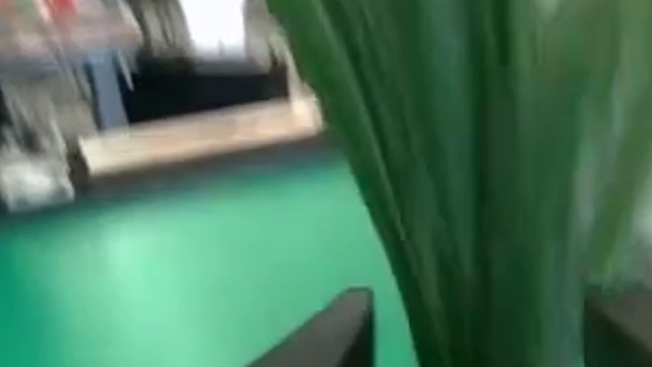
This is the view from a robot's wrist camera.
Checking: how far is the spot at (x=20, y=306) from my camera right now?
0.487 metres from the camera.

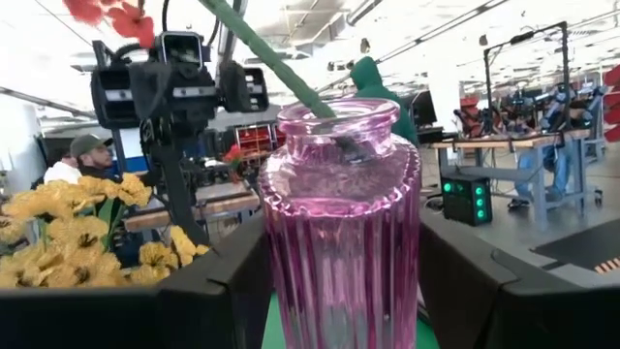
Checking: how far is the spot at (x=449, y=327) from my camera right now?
0.077 metres from the camera.

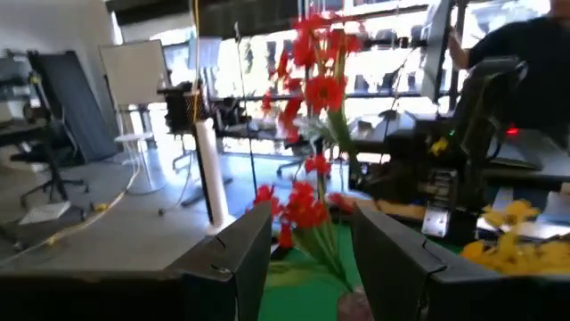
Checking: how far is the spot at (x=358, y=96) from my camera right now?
3.185 metres from the camera.

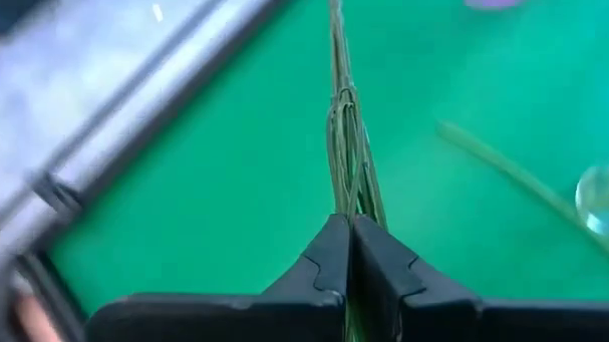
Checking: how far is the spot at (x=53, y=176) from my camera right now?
0.354 metres from the camera.

